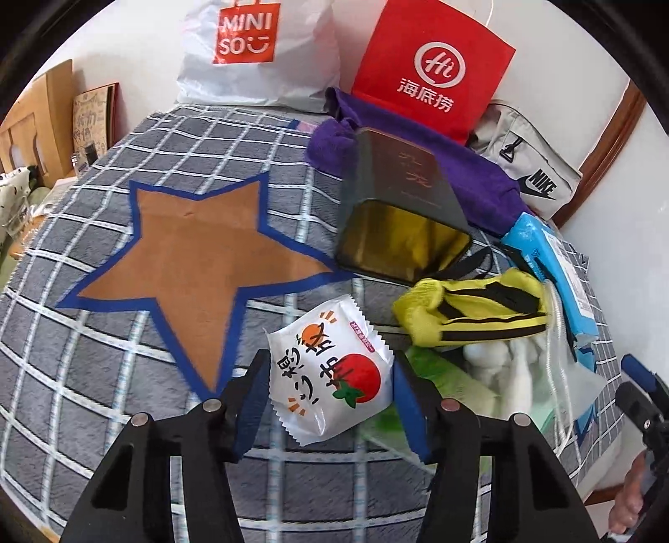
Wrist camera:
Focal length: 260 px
Of the surface at (222, 300) and the surface at (420, 85), which one is farther from the camera? Reply in plain English.
The farther one is the surface at (420, 85).
Of the surface at (268, 106) and the surface at (428, 404), which one is farther from the camera? Reply in plain English.
The farther one is the surface at (268, 106).
Of the surface at (414, 326) and the surface at (262, 143), which one is farther from the camera? Reply in plain English.
The farther one is the surface at (262, 143).
